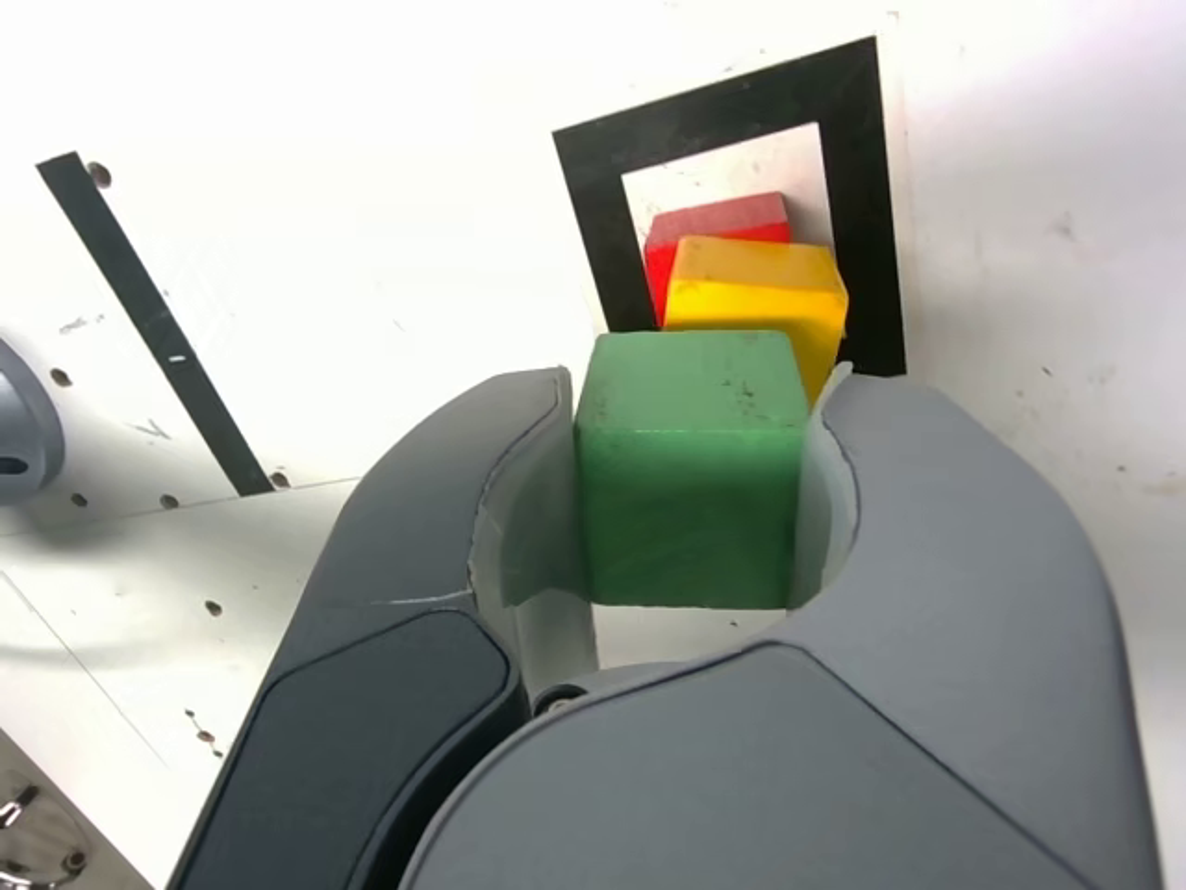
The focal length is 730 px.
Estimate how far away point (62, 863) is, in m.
2.059
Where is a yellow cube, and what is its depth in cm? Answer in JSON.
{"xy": [751, 286], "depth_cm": 16.3}
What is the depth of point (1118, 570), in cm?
27.3
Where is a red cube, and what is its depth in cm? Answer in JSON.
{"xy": [755, 217], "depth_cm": 20.4}
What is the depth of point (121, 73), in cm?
24.2
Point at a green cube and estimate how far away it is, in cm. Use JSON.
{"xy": [690, 416], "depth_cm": 11.7}
